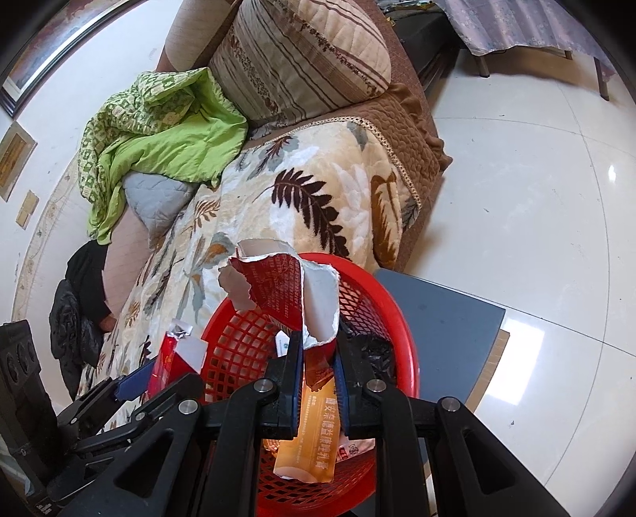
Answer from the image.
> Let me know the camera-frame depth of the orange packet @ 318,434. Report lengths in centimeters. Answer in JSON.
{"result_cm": 15.9}
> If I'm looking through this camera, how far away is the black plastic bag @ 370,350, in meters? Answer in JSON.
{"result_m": 0.221}
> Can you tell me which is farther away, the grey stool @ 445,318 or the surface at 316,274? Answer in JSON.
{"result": "grey stool @ 445,318"}
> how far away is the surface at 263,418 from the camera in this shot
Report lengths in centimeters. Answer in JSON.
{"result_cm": 6.5}
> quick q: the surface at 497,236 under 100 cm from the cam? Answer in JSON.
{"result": true}
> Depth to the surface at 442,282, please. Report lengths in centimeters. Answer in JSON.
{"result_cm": 54.3}
